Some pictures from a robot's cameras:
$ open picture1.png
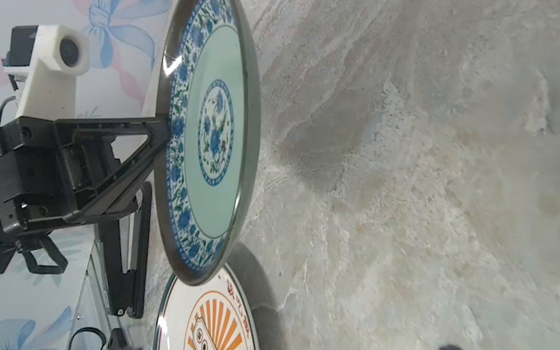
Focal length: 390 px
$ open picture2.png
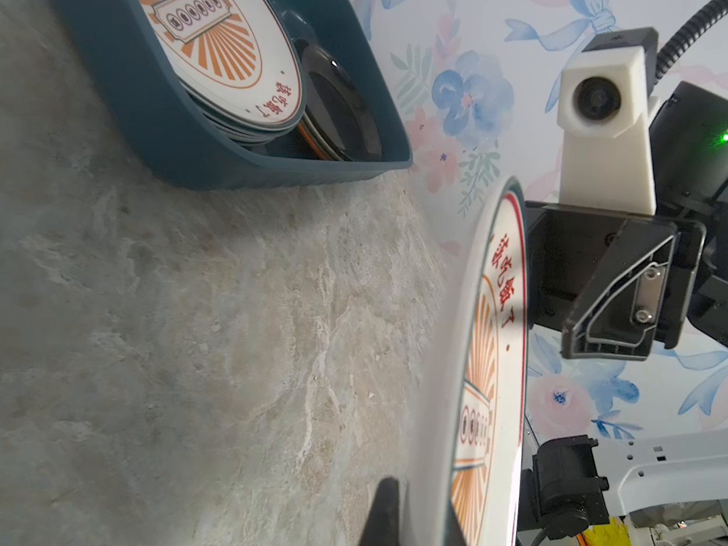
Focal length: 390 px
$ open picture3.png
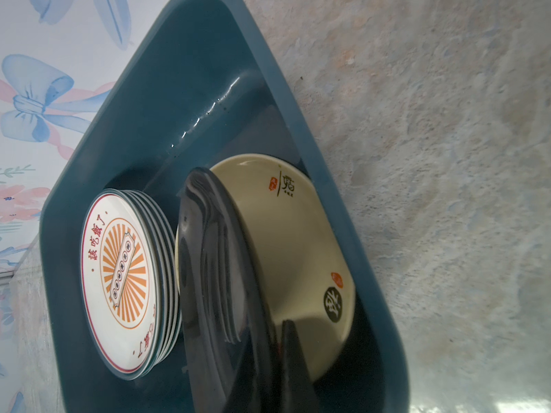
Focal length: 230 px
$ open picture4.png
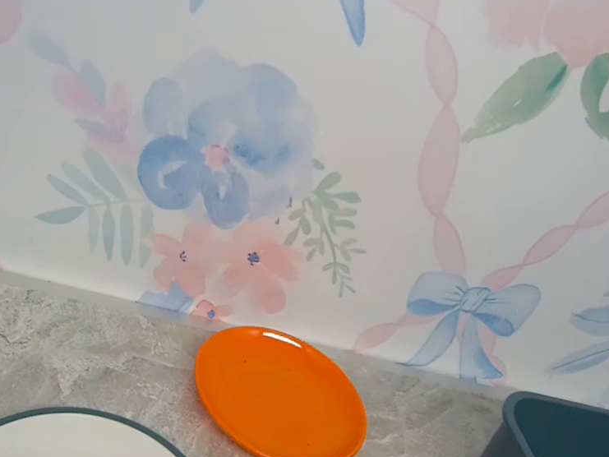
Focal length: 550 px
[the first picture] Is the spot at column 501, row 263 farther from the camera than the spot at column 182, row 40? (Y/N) N
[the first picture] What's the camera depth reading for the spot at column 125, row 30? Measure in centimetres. From the look of it, the spot at column 125, row 30 is 59.7 cm from the camera.
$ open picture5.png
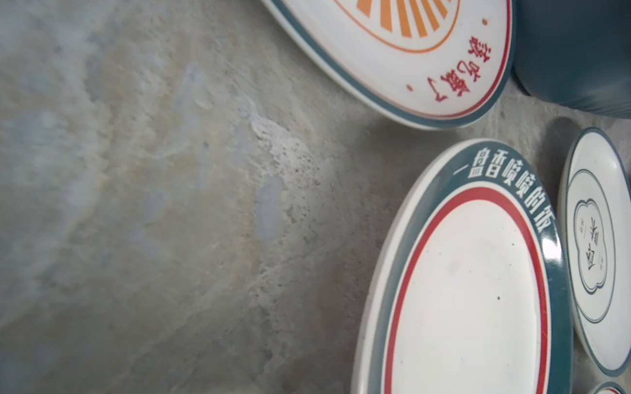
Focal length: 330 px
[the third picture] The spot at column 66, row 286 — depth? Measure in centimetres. From the lens, the spot at column 66, row 286 is about 28.0 cm away.
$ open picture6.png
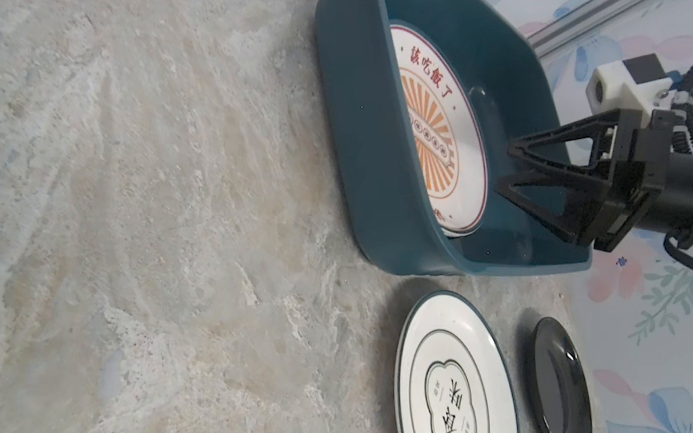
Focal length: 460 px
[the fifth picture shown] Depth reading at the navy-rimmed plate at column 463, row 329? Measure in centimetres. Relative to the camera, the navy-rimmed plate at column 463, row 329 sits at a depth of 13.6 cm.
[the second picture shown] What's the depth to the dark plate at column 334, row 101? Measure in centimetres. The camera sees the dark plate at column 334, row 101 at a depth of 46.9 cm.
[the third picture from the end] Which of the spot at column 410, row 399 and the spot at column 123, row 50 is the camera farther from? As for the spot at column 410, row 399 and the spot at column 123, row 50, the farther away is the spot at column 410, row 399.
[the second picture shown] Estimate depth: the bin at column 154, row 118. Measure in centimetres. Looking through the camera, the bin at column 154, row 118 is about 23.5 cm away.
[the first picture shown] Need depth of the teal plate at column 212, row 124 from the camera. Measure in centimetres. Seen from the camera, the teal plate at column 212, row 124 lies at a depth of 21.1 cm.
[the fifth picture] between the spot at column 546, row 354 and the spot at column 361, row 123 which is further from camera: Comparing the spot at column 361, row 123 and the spot at column 546, row 354, the more distant object is the spot at column 546, row 354.
